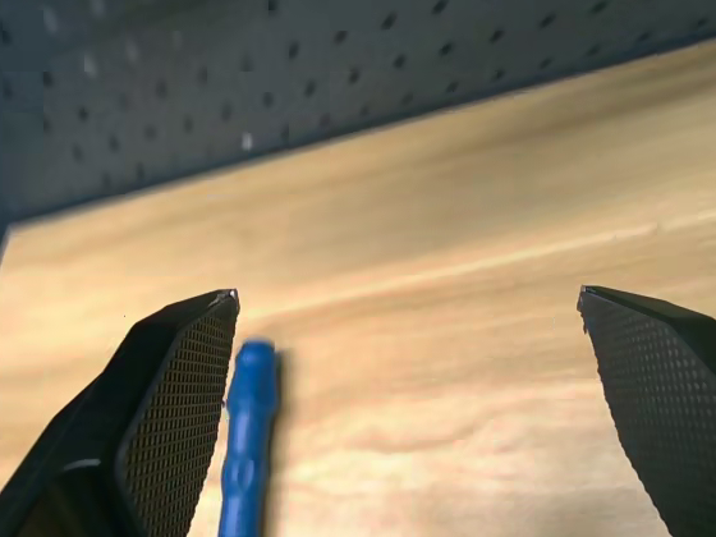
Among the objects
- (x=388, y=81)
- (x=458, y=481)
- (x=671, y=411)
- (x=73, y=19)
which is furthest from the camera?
(x=388, y=81)

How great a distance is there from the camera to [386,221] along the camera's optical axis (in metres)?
0.26

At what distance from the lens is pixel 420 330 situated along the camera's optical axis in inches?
8.65

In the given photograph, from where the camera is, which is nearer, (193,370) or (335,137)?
(193,370)

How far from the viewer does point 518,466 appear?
0.18 meters

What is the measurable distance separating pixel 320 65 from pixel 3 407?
0.25 meters

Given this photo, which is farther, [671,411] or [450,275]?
[450,275]

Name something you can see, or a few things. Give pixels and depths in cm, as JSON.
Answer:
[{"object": "small blue-handled screwdriver", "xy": [246, 451], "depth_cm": 19.9}]

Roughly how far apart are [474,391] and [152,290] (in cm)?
18.7

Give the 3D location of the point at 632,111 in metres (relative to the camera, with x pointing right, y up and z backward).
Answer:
(0.138, 0.079, -0.246)

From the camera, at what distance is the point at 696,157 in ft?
0.74

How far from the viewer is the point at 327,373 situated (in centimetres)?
22.4

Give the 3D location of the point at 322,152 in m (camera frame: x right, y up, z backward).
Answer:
(-0.021, 0.068, -0.297)

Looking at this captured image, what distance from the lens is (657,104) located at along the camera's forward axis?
0.800 ft

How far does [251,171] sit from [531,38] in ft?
0.57

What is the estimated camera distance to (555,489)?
0.18 m

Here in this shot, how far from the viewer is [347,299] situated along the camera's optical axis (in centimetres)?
24.0

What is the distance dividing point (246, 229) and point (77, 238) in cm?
12.7
